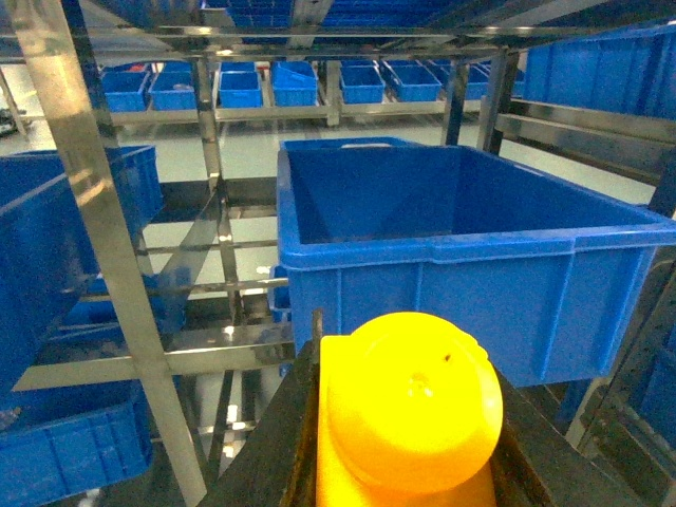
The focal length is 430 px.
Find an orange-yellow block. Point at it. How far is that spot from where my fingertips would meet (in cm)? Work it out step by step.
Where the fingertips would meet: at (384, 359), depth ≈ 10.0 cm
Orange-yellow block: at (412, 398), depth ≈ 6.4 cm
Ahead = object depth − fingertip depth = 6.4 − 10.0 = -3.6 cm
Right of the fingertips ≈ 0.1 cm
Down from the fingertips ≈ -0.2 cm
Straight-line distance = √(ahead² + right² + down²) = √((-3.6)² + 0.1² + (-0.2)²) = 3.6 cm
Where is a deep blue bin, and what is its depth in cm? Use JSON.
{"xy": [522, 259], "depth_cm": 35.4}
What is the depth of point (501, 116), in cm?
109.7
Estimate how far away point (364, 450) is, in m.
0.064
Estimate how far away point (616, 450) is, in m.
0.835
